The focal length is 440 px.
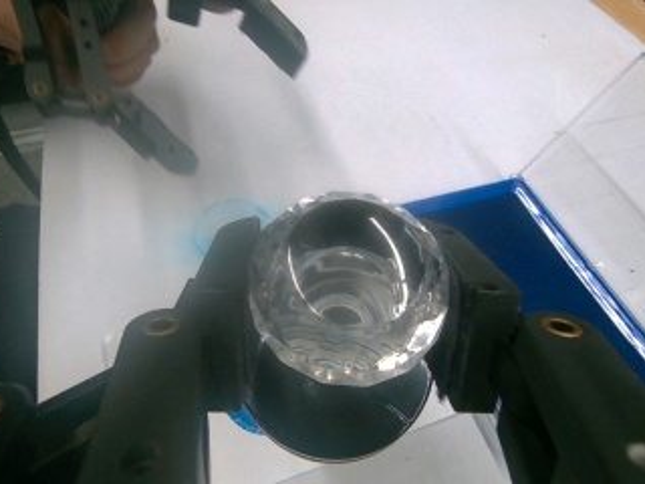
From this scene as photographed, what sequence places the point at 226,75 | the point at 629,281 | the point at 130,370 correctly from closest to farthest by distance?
the point at 130,370 < the point at 629,281 < the point at 226,75

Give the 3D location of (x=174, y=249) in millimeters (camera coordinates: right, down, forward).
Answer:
(-82, 4, 238)

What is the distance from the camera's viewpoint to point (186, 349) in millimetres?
64

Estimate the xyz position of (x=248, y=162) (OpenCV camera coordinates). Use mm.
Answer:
(-47, -51, 279)

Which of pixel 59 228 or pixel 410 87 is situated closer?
pixel 59 228

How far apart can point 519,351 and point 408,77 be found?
31.0 cm

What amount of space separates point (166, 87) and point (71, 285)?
0.17 metres

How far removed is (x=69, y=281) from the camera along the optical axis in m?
0.22

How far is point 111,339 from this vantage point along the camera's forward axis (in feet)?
0.67

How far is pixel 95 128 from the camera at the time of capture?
0.28 metres

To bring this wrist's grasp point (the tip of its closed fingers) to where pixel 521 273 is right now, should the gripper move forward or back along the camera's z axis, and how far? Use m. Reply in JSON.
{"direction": "forward", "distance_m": 0.119}

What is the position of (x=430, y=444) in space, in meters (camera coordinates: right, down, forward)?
(0.047, 0.088, 0.193)

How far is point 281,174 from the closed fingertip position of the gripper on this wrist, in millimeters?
172

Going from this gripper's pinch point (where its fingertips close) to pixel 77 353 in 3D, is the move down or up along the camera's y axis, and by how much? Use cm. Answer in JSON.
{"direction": "down", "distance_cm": 4.6}

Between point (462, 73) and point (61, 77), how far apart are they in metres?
0.29

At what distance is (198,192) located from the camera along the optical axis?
0.26 metres

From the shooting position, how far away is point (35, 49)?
16.9 centimetres

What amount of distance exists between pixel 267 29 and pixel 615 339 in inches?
8.93

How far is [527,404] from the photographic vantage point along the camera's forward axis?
0.222 feet

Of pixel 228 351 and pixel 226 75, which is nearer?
pixel 228 351

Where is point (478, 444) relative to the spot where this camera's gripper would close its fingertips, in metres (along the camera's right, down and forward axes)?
(0.065, 0.082, 0.082)

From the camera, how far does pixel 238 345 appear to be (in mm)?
74

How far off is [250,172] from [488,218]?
144mm

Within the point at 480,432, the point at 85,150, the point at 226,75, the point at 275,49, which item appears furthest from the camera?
the point at 226,75

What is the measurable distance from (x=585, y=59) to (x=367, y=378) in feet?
1.35

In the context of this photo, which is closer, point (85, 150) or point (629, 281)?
point (629, 281)

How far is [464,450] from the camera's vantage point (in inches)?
7.59
